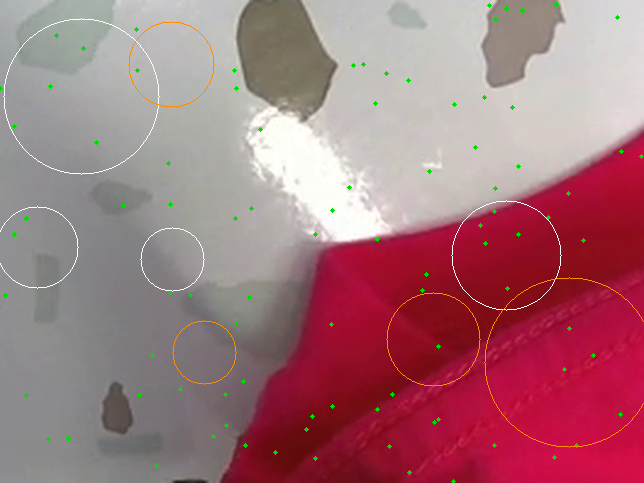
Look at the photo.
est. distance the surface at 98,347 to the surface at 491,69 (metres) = 0.078
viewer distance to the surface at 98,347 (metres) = 0.151
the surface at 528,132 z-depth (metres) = 0.161
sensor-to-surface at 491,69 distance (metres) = 0.158
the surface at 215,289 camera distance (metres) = 0.154
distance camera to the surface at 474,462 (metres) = 0.161
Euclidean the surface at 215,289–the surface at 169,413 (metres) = 0.022
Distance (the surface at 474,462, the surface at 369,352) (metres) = 0.027
